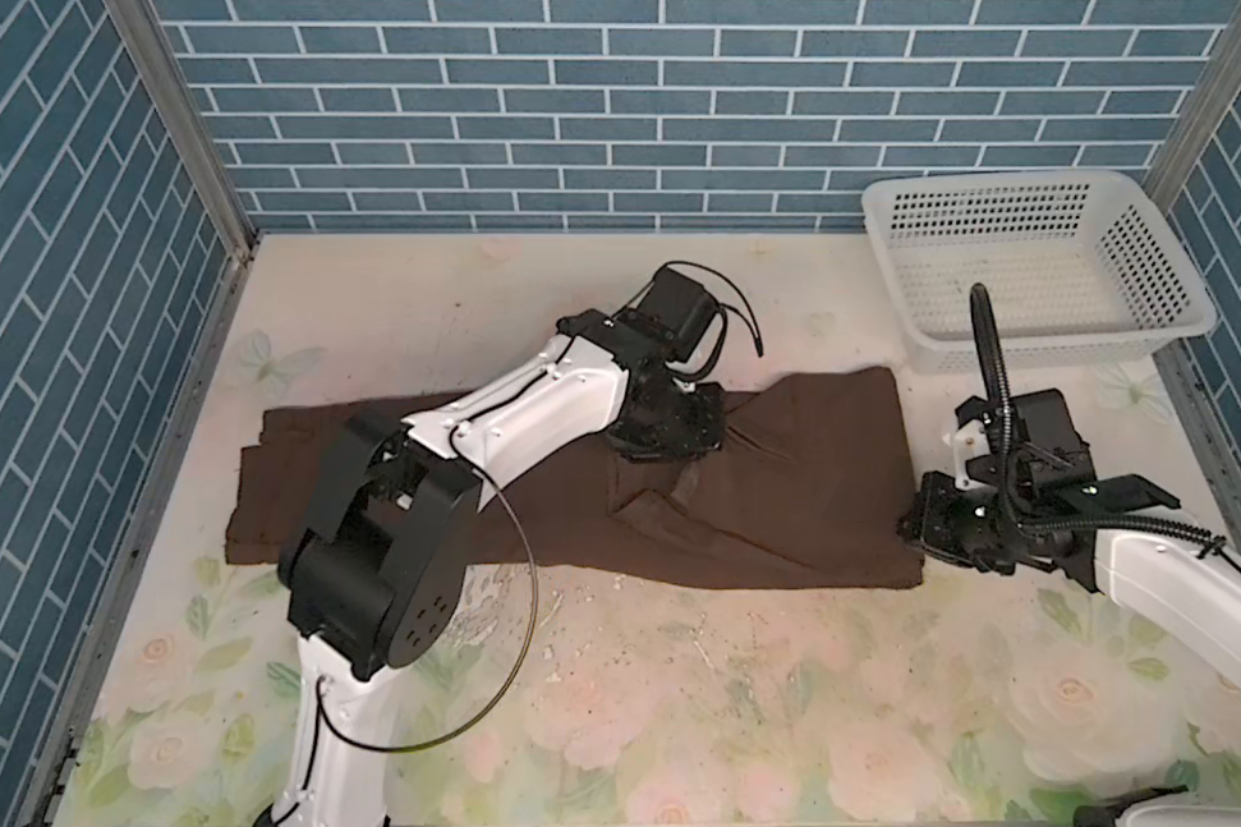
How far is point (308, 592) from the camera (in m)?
0.547
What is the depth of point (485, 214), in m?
1.252
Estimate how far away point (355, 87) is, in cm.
109.5
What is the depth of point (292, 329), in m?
1.136
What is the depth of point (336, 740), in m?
0.582
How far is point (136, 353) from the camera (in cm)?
103.5
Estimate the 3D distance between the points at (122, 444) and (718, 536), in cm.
64.0
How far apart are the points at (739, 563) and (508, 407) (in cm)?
40.9
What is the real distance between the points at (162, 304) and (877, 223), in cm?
84.5
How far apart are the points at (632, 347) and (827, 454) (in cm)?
36.5
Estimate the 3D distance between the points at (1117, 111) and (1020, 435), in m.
0.603
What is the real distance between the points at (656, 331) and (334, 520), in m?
0.314
